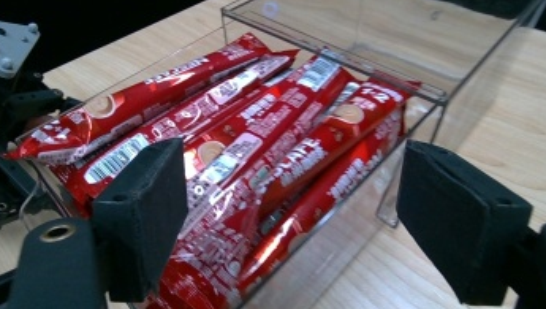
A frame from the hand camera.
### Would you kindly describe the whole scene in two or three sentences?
A transparent container holding a pile of shiny red snack packets sits on a light wood-grain surface. Two black gripper fingers reach in from the lower left and the right, and some dark mechanical parts are visible at the left edge. The background at the top left is dark.

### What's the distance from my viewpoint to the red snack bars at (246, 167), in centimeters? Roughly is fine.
15 centimeters

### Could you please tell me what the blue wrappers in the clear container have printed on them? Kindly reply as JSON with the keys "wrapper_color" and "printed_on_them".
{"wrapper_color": "red, not blue", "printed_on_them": "white lettering, barcodes and pictures of round, biscuit-like items"}

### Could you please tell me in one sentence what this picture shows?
The picture shows a clear plastic container filled with red-wrapped snack packets on a light wooden surface, with dark gripper fingers in the foreground.

